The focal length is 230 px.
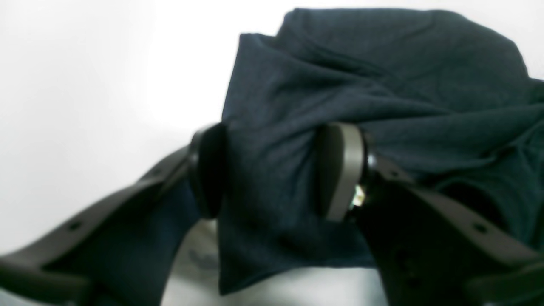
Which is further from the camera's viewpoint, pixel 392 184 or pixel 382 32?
pixel 382 32

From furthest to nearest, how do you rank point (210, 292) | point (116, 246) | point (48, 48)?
point (210, 292)
point (48, 48)
point (116, 246)

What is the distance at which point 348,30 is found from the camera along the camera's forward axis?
4.40 inches

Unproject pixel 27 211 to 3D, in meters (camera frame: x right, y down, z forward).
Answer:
(-0.150, 0.034, 0.137)

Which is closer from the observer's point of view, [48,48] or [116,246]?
[116,246]

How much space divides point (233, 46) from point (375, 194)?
91 mm

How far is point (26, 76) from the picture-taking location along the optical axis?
0.346 ft

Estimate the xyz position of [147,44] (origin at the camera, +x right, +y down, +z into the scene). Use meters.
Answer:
(-0.059, -0.051, 0.105)

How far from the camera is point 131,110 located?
0.385 ft

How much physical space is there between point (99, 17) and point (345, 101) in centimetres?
11.7

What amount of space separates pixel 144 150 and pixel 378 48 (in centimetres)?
13.5

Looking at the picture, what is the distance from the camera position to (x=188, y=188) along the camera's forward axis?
0.087 meters

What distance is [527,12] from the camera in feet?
0.396

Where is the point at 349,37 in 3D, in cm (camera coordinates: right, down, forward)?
(3.6, -5.8, 11.3)

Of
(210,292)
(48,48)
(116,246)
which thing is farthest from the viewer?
(210,292)

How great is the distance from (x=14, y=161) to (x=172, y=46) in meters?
0.110

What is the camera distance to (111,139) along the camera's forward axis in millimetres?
123

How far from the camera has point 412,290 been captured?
0.068m

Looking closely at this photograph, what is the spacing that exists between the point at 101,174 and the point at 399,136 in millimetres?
168

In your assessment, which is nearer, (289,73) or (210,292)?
(289,73)

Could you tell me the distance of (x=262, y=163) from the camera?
0.115 metres

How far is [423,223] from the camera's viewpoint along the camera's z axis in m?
0.063

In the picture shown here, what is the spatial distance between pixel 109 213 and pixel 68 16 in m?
0.097
